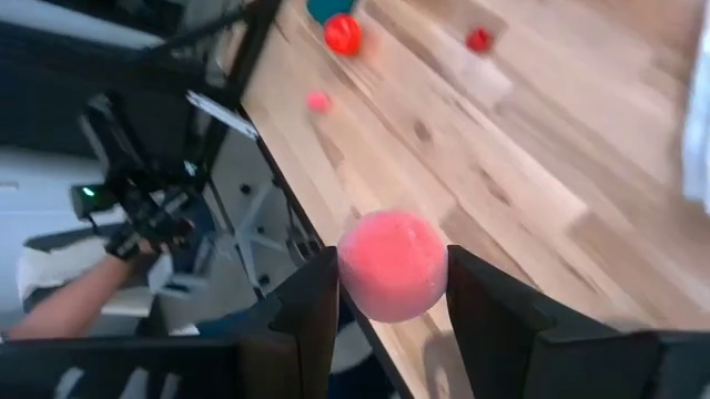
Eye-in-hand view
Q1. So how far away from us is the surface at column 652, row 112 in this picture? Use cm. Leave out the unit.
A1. 30.2

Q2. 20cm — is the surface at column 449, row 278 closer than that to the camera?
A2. Yes

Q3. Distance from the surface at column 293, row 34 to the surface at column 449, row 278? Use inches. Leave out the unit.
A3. 26.7

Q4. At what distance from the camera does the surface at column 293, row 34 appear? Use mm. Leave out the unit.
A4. 670

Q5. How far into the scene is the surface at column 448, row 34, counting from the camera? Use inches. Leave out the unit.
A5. 17.3

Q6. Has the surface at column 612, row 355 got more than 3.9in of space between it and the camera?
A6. No

